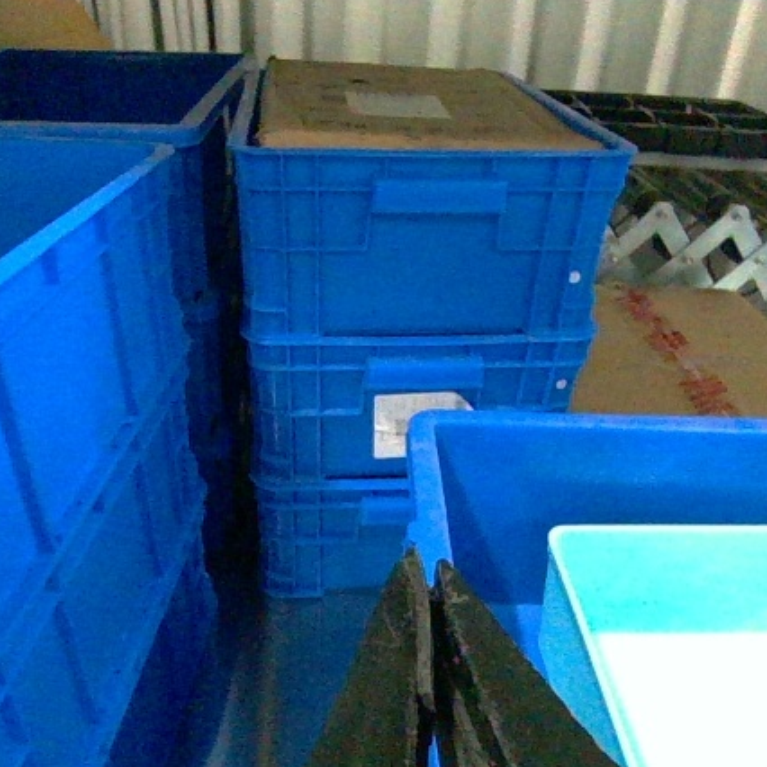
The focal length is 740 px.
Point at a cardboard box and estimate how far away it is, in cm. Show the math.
Pixel: (317, 105)
Opposite edges: (262, 103), (545, 108)
Size in pixels = sqrt((545 - 262)^2 + (108 - 103)^2) = 283 px
Actual size ≈ 27.9 cm
Distance = focal length * actual size / size in pixels = 740 * 27.9 / 283 = 73.0 cm
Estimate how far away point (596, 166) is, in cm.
57.0
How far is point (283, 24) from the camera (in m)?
1.428
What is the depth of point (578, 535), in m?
0.481
